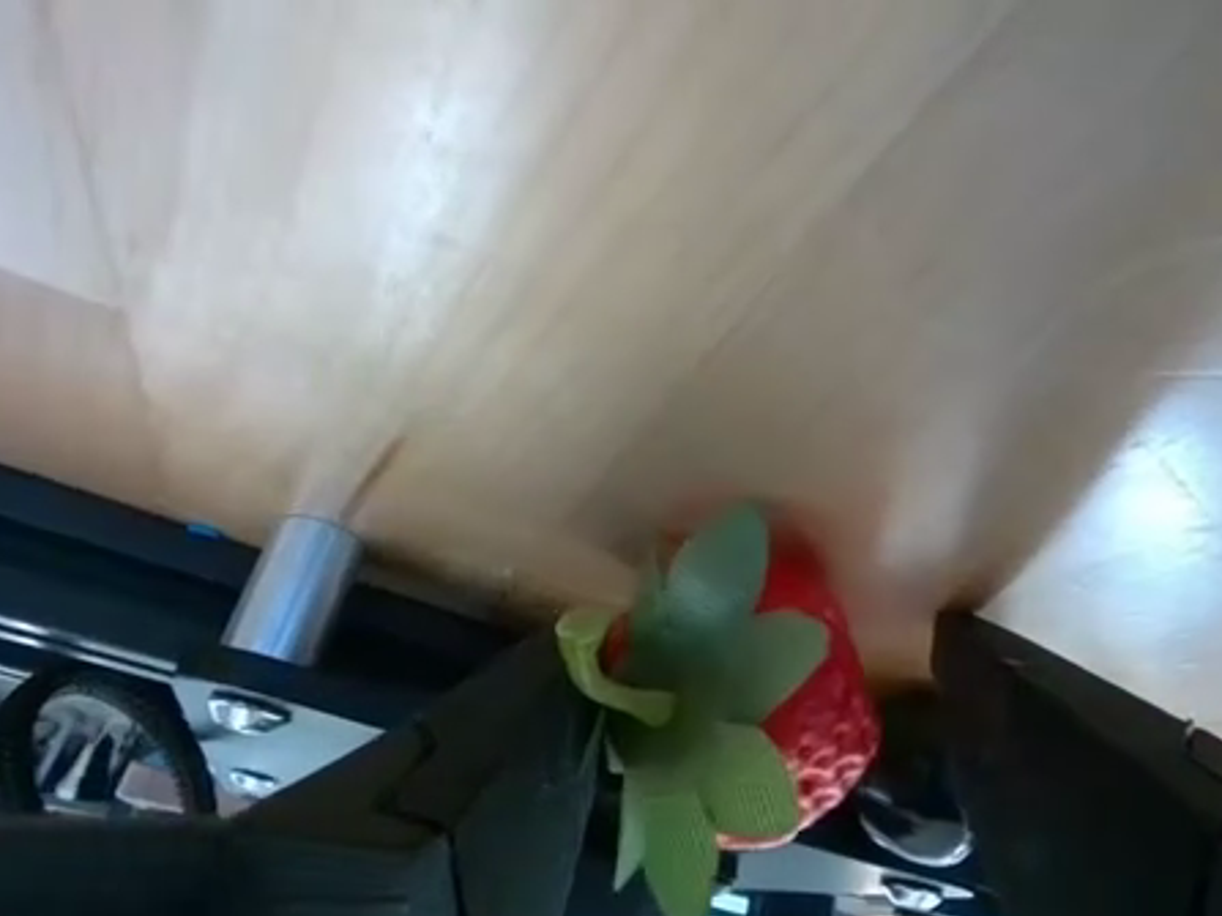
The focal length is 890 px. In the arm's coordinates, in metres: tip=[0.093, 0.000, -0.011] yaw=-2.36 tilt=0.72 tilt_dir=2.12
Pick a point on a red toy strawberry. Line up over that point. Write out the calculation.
Red toy strawberry: pixel (723, 671)
Going straight down, the gripper lands at: (788, 593)
Gap right in the picture: about -0.006 m
Gap up in the picture: about 0.014 m (measured parallel to the ground, though from here the point appears below the landing spot)
Picture right, in the arm's axes = (cos(yaw), sin(yaw)) = (cos(-2.36), sin(-2.36)) = (-0.710, -0.704)
Picture up, in the arm's axes = (-sin(yaw), cos(yaw)) = (0.704, -0.710)
Move = gap right * picture right + gap up * picture up = -0.006 * (-0.710, -0.704) + 0.014 * (0.704, -0.710) = (0.014, -0.006) m
New position = tip + move = (0.093, 0.000) + (0.014, -0.006) = (0.107, -0.006) m
Length of the move = sqrt(0.014^2 + (-0.006)^2) = 0.015 m
Already lined up (within 0.02 m)? 0.015 < 0.02, so yes
